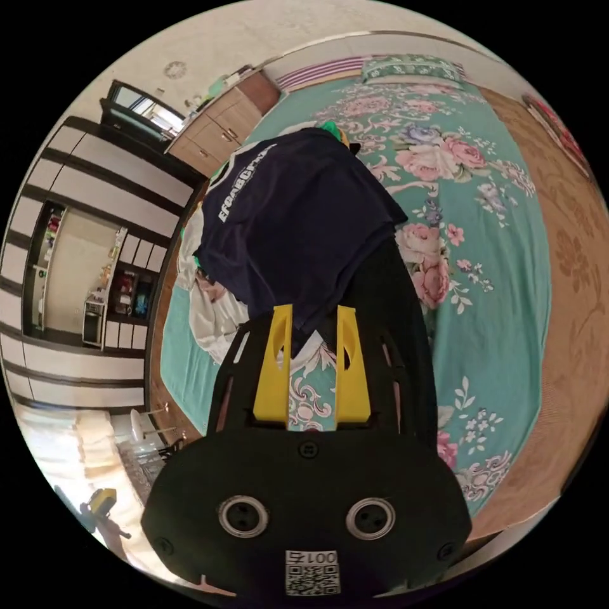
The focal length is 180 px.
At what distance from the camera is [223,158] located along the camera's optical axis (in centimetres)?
109.3

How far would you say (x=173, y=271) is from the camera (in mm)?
1979

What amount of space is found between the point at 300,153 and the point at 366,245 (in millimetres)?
269

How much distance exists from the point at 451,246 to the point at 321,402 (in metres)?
0.341

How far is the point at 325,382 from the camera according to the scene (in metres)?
0.286

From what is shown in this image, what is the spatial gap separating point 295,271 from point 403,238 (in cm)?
19.7

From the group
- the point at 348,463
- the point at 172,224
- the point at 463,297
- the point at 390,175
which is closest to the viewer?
the point at 348,463

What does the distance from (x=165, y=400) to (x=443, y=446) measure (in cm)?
278.2

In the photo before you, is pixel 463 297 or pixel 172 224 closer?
pixel 463 297

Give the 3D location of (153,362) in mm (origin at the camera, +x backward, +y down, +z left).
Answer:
(-2008, 745, 2269)

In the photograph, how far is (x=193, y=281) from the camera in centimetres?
49.2

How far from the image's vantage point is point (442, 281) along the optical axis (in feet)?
0.748

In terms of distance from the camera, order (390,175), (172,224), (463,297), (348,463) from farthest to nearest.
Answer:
(172,224)
(390,175)
(463,297)
(348,463)

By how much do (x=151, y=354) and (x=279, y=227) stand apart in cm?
296.6

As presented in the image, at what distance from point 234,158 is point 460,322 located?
80.1 centimetres

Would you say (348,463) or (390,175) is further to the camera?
(390,175)

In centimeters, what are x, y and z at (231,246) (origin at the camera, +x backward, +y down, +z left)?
(-36.4, -14.6, 16.7)

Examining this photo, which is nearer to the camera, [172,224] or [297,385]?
[297,385]

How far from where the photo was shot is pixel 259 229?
292 mm

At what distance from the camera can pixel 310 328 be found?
283 millimetres

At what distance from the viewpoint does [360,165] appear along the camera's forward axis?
290 millimetres

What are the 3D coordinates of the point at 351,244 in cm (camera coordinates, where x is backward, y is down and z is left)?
(-26.9, -10.7, -7.1)

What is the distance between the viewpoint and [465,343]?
0.202m
